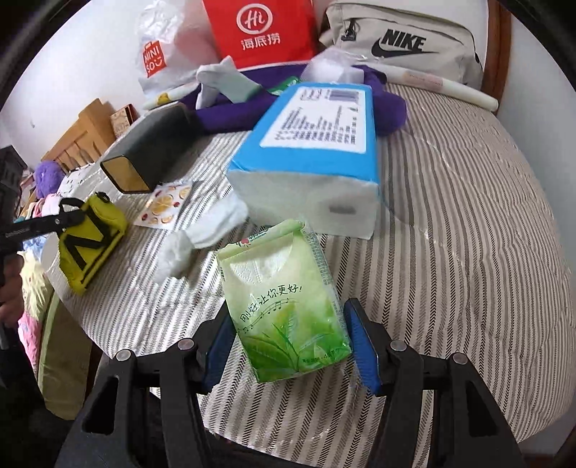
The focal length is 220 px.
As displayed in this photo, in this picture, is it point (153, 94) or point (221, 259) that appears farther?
point (153, 94)

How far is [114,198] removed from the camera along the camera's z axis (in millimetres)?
242

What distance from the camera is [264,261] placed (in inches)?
4.18

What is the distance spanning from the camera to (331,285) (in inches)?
4.07

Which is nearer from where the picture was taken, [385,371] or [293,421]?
[385,371]

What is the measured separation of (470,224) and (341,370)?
0.513 feet

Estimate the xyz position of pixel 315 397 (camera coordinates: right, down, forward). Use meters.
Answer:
(0.013, 0.088, 0.106)

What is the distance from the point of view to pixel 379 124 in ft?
0.658

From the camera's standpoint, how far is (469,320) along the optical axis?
10.9 cm

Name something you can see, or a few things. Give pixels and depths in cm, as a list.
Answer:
- large blue tissue pack [317,143]: 11.9 cm
- green tissue pack [284,306]: 10.0 cm

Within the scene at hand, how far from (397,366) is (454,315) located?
0.280 ft

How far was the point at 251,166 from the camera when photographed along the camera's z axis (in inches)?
4.69

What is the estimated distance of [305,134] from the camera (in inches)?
4.97

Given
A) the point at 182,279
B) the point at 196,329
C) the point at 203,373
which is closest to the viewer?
the point at 203,373

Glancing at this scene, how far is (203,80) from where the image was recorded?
0.236m

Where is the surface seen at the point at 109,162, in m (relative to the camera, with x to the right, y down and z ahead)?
(-0.221, -0.099, 0.186)

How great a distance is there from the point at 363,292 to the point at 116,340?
0.205m

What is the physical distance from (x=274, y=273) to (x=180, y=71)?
23.16 inches
